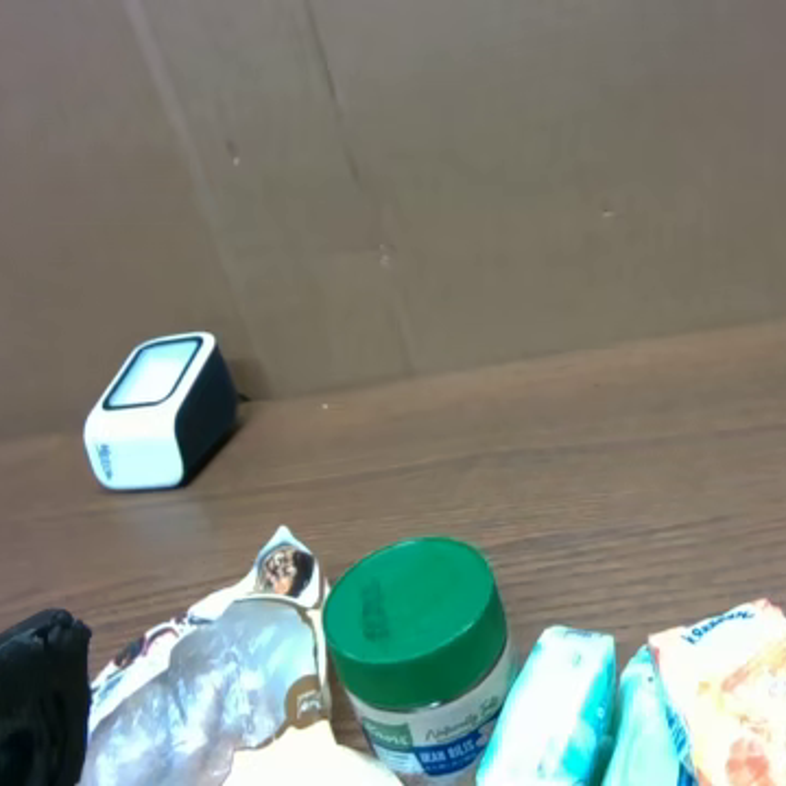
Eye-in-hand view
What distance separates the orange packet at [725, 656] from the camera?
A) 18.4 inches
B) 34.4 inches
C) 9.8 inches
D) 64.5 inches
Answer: C
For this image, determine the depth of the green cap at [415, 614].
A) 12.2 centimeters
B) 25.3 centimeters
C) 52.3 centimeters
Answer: B
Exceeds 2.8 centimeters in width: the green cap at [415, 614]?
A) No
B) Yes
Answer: B
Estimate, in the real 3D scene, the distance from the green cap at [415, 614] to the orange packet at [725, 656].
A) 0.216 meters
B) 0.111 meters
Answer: B
